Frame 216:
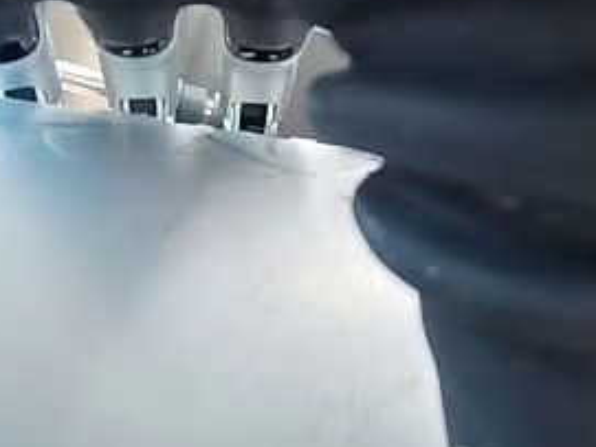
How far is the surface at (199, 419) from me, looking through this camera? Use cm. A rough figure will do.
9cm
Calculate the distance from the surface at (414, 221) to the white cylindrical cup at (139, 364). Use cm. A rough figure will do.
4cm
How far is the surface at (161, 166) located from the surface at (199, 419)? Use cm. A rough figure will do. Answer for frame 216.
4cm
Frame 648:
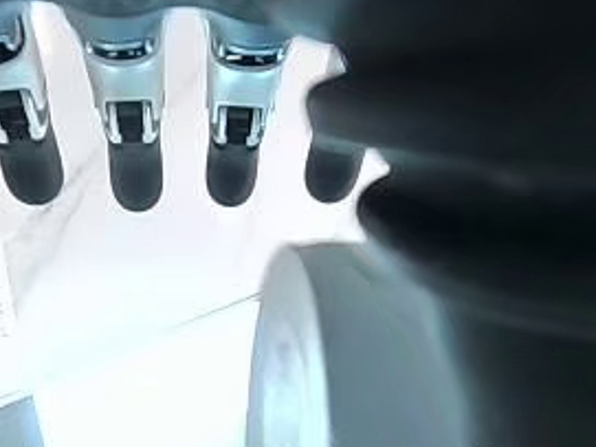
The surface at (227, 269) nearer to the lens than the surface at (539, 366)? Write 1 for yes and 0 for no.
0
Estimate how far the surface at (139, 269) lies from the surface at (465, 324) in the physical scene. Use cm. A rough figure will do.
84cm
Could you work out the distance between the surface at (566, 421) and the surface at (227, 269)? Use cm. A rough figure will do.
92cm
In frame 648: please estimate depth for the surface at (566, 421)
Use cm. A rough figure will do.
7cm
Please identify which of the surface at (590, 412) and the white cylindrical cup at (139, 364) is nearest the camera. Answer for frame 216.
The surface at (590, 412)
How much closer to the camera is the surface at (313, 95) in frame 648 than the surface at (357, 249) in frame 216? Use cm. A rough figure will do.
2cm
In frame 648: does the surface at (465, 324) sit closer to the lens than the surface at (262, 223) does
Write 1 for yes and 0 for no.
1
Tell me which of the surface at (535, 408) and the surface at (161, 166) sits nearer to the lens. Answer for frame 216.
The surface at (535, 408)
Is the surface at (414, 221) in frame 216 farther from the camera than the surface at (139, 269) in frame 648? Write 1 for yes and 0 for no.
0
